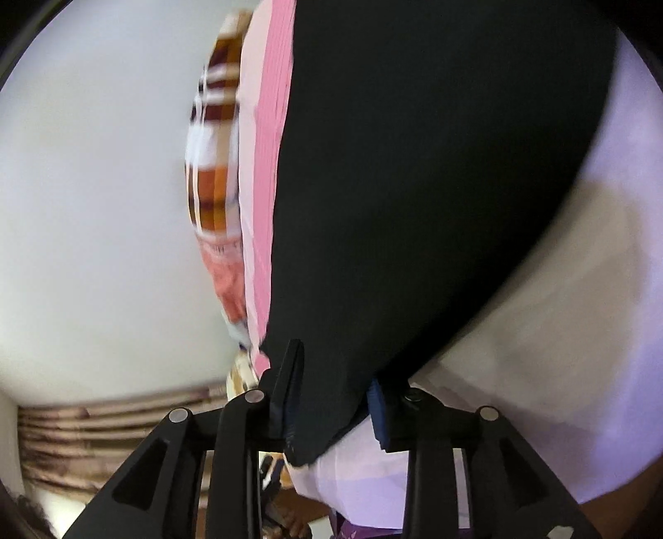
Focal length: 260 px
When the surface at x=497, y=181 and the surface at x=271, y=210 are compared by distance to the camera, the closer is the surface at x=497, y=181.
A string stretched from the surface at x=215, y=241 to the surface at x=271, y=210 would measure 0.354 m.
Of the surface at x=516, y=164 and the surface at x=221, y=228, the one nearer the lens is the surface at x=516, y=164.
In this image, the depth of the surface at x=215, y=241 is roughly 0.608 m.
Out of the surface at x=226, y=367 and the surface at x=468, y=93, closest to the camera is the surface at x=468, y=93.
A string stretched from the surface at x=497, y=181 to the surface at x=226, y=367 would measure 1.521 m.
